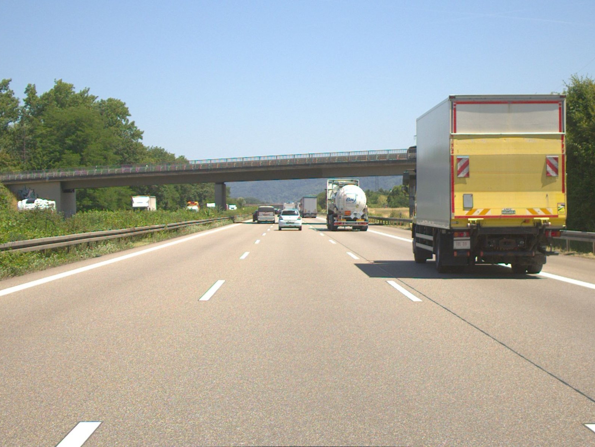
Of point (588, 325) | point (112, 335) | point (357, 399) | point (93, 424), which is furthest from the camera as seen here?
point (588, 325)

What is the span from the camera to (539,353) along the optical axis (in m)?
13.4

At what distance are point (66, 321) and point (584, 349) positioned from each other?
6871 millimetres

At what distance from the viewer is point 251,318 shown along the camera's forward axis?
17.4 m

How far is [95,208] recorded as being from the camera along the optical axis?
2021 inches

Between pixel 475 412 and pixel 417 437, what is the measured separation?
3.99ft

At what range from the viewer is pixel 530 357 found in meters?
12.9

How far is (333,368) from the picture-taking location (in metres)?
12.1

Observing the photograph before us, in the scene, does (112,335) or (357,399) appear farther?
(112,335)

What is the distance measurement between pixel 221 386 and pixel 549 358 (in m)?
3.85

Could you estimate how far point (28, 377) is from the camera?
1131cm

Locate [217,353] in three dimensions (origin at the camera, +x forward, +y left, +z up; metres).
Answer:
(13.19, 0.83, -1.34)

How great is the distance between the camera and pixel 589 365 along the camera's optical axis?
1244 centimetres

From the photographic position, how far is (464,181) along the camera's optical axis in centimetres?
2655

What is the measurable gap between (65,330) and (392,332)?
397 centimetres

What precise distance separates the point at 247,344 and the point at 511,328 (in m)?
3.81

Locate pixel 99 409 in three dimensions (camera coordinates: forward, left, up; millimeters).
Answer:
(9540, 1477, -1384)

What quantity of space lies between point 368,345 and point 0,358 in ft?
13.1

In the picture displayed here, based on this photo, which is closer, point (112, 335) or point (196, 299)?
point (112, 335)

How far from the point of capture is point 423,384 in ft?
36.0

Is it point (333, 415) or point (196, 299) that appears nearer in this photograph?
point (333, 415)

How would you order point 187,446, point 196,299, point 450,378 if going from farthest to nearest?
point 196,299
point 450,378
point 187,446

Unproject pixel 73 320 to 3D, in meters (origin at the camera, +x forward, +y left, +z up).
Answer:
(16.96, 2.99, -1.28)
